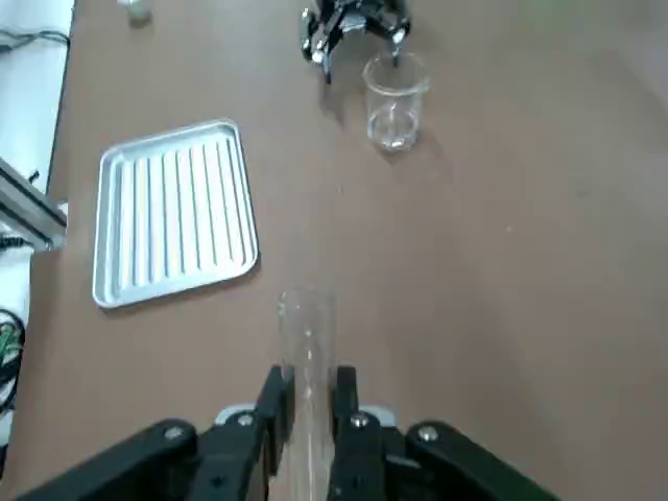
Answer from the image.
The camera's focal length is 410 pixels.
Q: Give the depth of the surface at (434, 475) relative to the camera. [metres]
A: 0.094 m
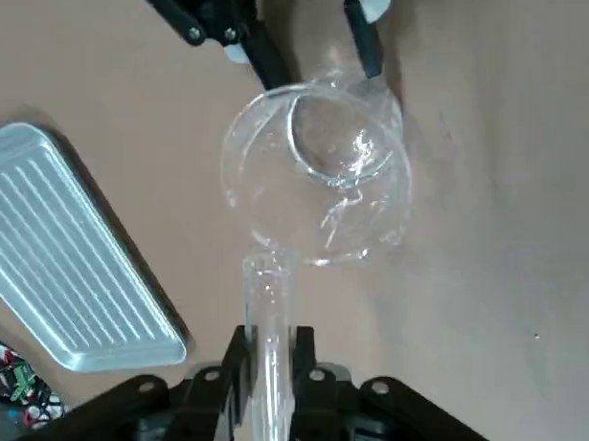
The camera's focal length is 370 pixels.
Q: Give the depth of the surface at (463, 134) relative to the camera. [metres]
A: 0.217 m
